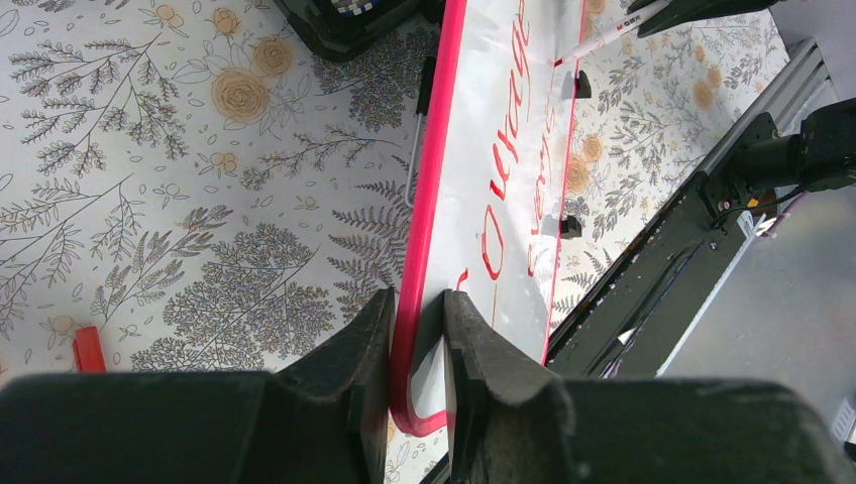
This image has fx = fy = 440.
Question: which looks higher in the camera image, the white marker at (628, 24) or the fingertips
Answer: The white marker at (628, 24).

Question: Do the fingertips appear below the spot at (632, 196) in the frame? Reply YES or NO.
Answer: YES.

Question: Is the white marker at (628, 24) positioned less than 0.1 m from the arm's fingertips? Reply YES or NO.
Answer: NO.

